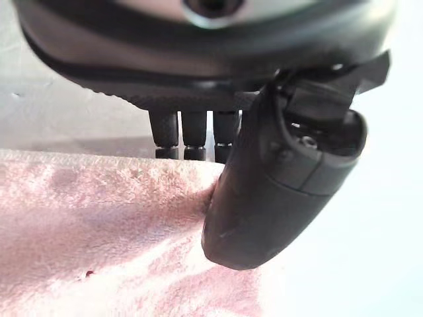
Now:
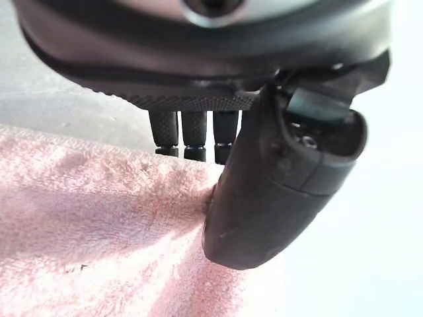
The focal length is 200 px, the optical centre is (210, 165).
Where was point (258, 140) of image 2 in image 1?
on the gripper
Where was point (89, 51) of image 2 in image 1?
on the gripper
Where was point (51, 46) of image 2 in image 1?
on the gripper
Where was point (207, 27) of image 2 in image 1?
on the gripper
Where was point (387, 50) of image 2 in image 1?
on the gripper
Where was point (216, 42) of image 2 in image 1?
on the gripper
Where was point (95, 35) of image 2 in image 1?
on the gripper
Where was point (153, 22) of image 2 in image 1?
on the gripper
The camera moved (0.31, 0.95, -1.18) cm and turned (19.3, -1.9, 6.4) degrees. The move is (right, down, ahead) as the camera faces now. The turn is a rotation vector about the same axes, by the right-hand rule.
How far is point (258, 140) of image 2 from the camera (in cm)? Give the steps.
In image 1: it moves with the camera, so can't triangulate
Estimated depth ≈ 11.9 cm
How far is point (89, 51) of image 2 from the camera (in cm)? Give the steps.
In image 1: it moves with the camera, so can't triangulate
Estimated depth ≈ 4.5 cm
